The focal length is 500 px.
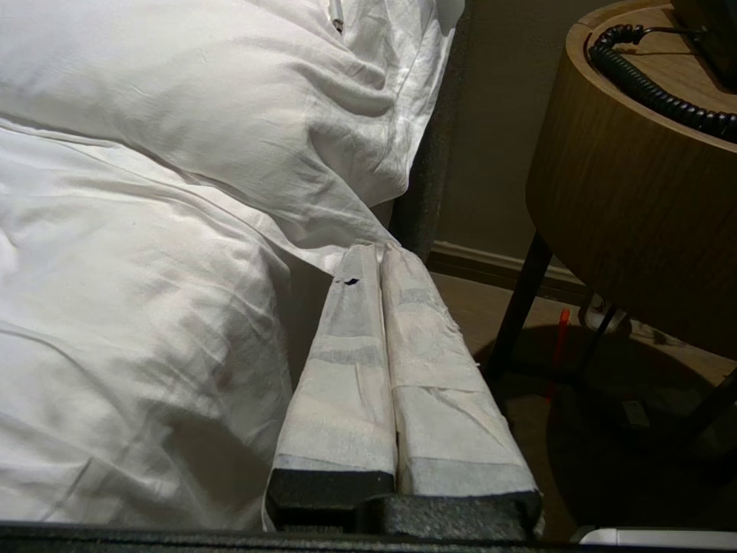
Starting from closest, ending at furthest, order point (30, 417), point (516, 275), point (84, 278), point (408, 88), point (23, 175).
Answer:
point (30, 417)
point (84, 278)
point (23, 175)
point (408, 88)
point (516, 275)

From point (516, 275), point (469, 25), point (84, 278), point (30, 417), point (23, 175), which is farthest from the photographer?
point (516, 275)

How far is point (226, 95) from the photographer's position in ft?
1.021

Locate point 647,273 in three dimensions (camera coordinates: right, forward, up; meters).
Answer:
(0.221, 0.411, 0.003)

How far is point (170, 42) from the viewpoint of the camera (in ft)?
1.055

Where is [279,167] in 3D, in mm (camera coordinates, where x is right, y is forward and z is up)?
(-58, 314, 69)

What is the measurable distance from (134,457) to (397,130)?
0.343m

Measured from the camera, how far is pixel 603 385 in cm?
91.7

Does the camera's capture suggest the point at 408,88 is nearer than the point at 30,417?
No

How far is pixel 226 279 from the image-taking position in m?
0.290

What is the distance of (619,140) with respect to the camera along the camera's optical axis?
1.266 ft

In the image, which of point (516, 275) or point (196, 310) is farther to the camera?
point (516, 275)

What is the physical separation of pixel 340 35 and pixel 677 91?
10.50 inches

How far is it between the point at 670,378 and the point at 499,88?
59.9 centimetres

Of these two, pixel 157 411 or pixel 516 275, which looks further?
pixel 516 275

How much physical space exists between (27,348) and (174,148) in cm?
15.6

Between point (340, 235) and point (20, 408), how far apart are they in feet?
0.706

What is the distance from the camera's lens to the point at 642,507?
0.777 m

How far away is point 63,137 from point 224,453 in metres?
0.247

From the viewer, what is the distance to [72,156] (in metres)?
0.318

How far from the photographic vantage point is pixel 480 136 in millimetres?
895

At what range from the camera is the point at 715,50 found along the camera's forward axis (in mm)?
422

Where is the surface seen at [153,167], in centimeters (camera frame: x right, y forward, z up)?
(-14.3, 31.9, 7.2)
